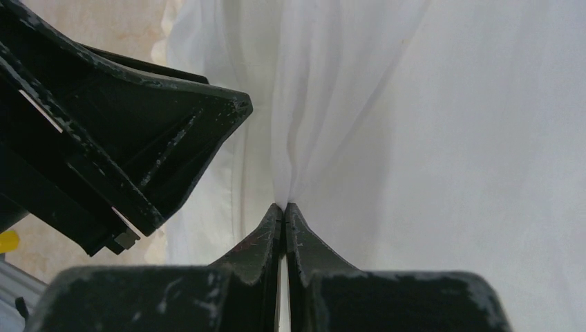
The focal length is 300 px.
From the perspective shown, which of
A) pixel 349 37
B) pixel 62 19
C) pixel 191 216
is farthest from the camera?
pixel 62 19

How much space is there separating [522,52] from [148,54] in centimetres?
38.8

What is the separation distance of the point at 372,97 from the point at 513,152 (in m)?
0.08

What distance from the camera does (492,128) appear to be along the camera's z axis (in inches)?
6.32

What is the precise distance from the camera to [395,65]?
0.582 ft

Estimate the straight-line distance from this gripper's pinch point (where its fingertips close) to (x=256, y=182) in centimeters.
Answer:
6.3

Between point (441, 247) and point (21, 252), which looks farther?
point (21, 252)

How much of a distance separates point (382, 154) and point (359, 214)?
0.129 ft

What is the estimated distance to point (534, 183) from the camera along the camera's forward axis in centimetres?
15.2

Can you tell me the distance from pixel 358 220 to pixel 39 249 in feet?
1.82

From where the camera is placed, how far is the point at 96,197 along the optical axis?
0.11 metres

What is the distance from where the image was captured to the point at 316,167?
0.625 ft

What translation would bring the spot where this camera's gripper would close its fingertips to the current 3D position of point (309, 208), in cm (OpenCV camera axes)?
(1.4, 0.6, 4.6)

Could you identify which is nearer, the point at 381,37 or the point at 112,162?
the point at 112,162

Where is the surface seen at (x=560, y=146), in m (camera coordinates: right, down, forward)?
(0.134, -0.010, 0.147)

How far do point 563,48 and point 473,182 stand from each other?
0.08 metres

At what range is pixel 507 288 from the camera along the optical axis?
0.16 m

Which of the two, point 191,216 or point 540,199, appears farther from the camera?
point 191,216

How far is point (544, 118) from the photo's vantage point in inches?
5.90

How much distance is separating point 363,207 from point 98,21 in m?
0.46

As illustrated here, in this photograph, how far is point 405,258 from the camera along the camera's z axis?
7.07 inches

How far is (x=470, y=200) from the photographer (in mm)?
165

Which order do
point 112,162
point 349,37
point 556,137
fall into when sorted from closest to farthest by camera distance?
point 112,162 < point 556,137 < point 349,37

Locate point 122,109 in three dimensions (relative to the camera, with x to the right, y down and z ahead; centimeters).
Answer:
(-6.3, -2.1, 10.9)

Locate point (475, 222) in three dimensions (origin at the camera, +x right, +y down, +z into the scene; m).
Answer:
(0.101, 0.030, 0.165)

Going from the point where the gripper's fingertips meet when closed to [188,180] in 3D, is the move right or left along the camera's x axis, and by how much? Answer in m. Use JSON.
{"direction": "left", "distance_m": 0.045}

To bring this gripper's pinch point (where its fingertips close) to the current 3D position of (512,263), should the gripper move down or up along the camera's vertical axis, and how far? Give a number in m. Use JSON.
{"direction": "down", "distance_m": 0.031}
